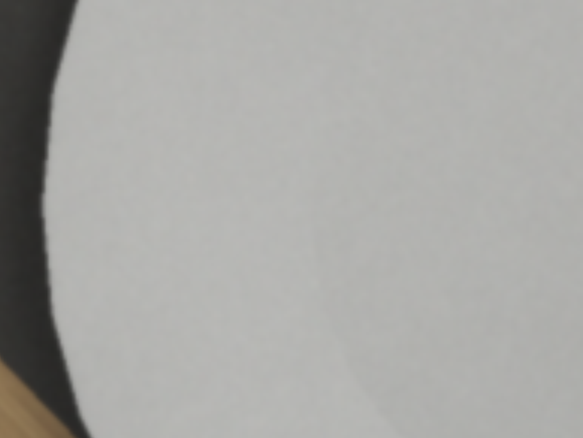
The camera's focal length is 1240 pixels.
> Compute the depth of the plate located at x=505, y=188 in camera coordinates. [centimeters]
26.0 cm
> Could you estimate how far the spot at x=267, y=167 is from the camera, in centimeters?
25.1 cm
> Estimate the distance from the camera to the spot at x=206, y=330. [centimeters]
25.2 cm
